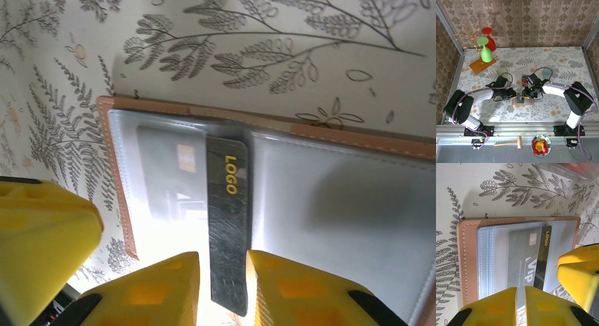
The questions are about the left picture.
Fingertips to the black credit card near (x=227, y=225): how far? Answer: 2 centimetres
